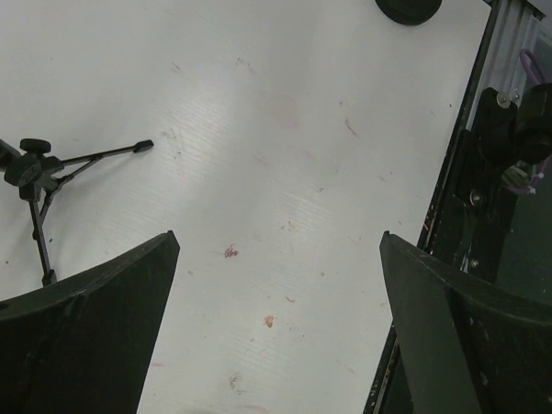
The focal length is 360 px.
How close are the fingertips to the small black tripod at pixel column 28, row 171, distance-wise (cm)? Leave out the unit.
18.8
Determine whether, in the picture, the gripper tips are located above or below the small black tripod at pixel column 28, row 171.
below
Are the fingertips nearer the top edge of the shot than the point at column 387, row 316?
yes
